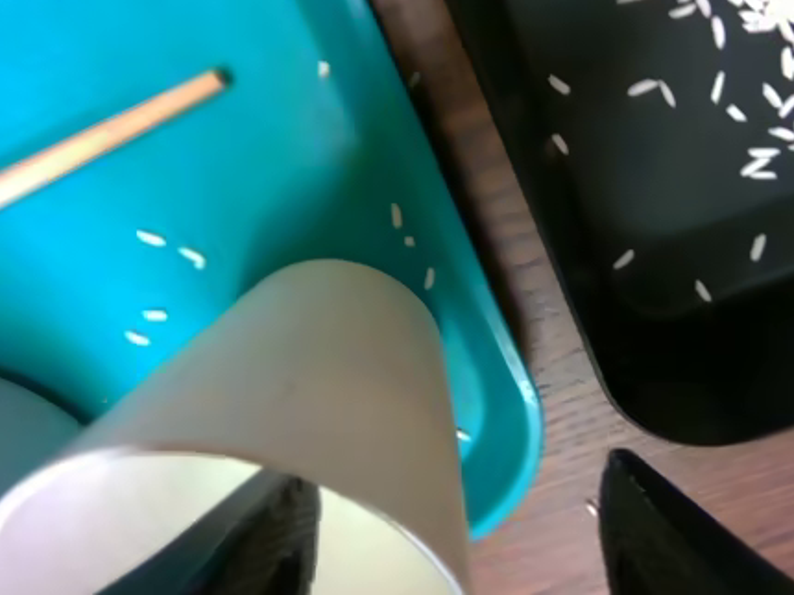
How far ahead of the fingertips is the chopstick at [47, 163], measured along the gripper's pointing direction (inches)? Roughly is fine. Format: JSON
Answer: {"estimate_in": 3}
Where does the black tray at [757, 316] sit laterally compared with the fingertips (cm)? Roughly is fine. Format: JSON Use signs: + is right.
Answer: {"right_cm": 8}
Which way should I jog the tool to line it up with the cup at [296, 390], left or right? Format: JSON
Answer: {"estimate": "left"}
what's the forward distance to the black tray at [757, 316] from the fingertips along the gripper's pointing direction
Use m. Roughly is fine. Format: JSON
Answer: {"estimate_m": 0.06}
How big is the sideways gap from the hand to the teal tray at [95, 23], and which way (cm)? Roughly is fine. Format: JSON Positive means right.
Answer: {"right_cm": -8}
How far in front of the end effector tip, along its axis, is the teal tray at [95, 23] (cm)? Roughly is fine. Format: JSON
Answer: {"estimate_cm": 7}
